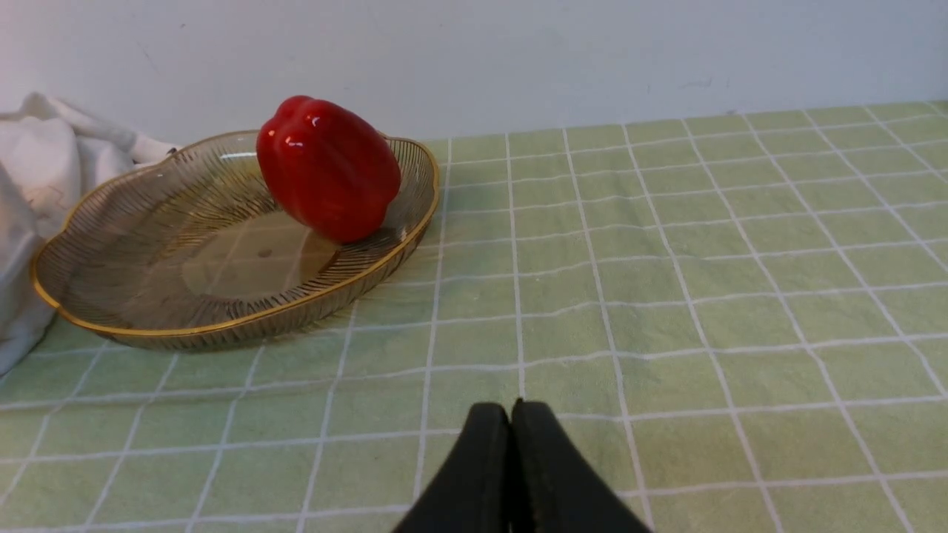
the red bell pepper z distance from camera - 40.9cm
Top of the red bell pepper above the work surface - 9.1cm
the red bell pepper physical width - 9.1cm
